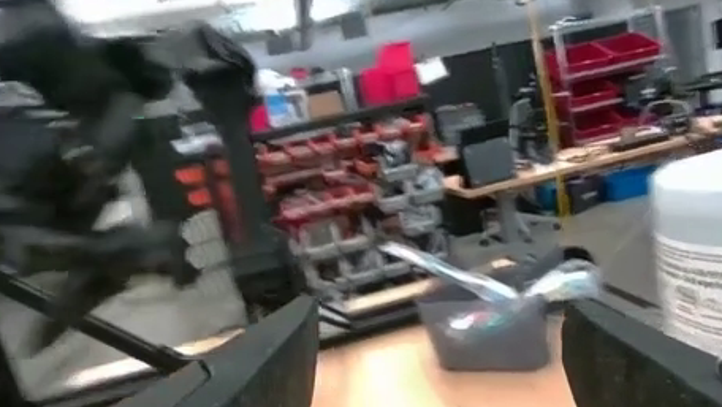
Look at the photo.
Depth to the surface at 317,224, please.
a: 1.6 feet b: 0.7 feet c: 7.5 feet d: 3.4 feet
c: 7.5 feet
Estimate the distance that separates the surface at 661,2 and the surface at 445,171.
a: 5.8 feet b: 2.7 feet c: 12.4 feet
c: 12.4 feet
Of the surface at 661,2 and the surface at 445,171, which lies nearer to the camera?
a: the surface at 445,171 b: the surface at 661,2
a: the surface at 445,171
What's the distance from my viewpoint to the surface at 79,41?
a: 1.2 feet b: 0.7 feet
a: 1.2 feet
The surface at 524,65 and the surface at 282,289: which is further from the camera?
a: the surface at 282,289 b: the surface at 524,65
b: the surface at 524,65
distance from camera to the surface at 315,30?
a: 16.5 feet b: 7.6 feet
a: 16.5 feet
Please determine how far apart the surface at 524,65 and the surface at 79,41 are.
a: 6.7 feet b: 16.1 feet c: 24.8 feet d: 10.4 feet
b: 16.1 feet
